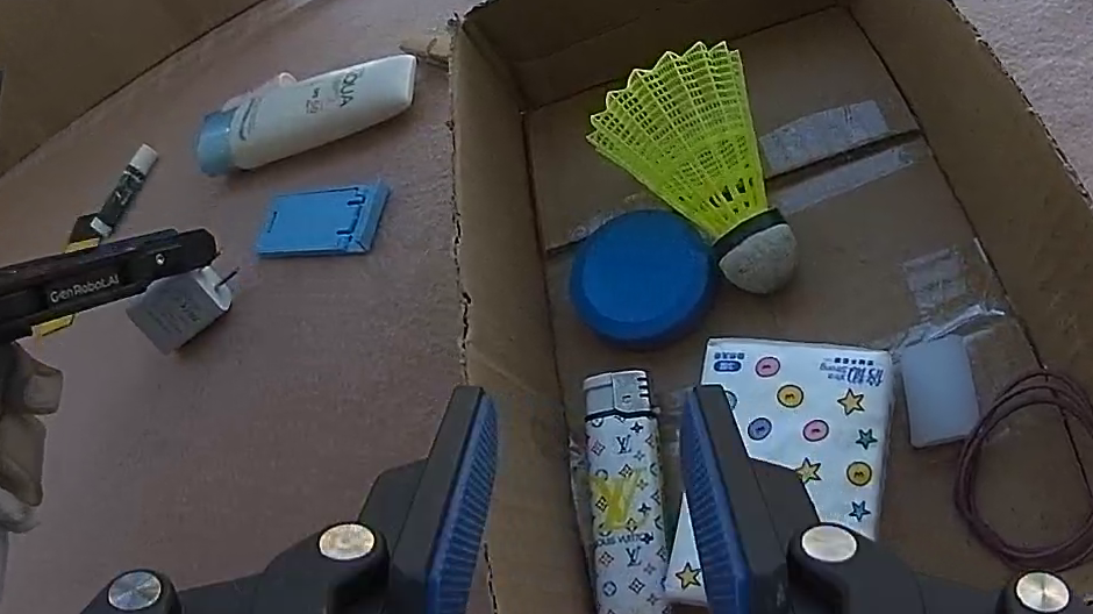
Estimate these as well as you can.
Starting your eye at the blue round lid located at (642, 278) in the image and moving it to the bottle located at (280, 121), does your gaze move left or right?
left
Would a gripper moving from the blue round lid to the bottle located at (280, 121) need to go leftward in the frame?
yes
If the photo were a map with north at the top, would the bottle located at (280, 121) be north of the blue round lid?
yes
Someone says the blue round lid is nearer to the camera than the bottle located at (280, 121). Are they right?
yes
If the blue round lid were picked up and set down right beside the bottle located at (280, 121), would it have moved mostly away from the camera or toward the camera?
away from the camera
